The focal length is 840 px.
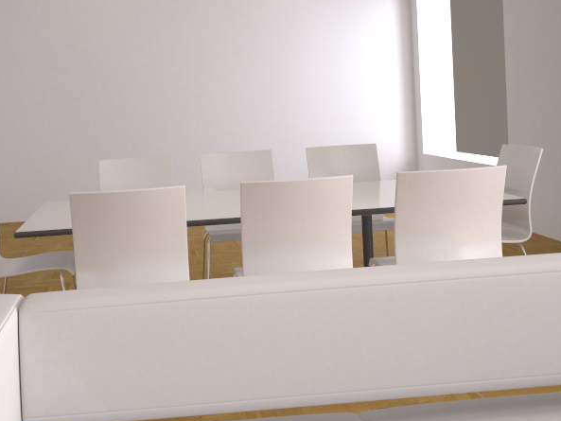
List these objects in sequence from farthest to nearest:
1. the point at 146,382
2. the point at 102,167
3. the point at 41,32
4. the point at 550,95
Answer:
the point at 41,32
the point at 550,95
the point at 102,167
the point at 146,382

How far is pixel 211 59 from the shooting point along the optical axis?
9.70m

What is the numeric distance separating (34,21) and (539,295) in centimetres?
846

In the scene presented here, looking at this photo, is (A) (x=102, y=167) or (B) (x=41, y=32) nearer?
(A) (x=102, y=167)

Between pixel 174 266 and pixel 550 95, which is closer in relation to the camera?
pixel 174 266

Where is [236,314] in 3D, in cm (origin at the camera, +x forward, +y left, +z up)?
(182, 9, -22)

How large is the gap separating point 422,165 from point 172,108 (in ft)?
9.93

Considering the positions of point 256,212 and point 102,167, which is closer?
point 256,212

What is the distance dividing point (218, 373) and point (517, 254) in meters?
5.07

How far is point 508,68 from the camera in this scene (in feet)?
24.8

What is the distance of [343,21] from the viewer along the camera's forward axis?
991cm

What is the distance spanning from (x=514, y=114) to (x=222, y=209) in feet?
13.7

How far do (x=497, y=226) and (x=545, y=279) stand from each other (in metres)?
1.83

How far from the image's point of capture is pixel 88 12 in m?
9.40

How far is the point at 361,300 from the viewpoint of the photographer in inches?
73.6

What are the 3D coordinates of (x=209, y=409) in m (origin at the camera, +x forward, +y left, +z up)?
(1.81, 0.15, -0.42)

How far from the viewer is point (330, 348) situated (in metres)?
1.85

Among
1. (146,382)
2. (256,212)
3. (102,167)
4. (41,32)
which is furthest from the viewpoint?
(41,32)

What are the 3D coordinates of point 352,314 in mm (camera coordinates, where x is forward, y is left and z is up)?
(1861, -153, -223)

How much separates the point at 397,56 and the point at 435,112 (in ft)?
2.64

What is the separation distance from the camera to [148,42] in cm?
956

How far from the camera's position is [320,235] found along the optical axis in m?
3.59

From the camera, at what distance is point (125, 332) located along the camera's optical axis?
5.85 ft
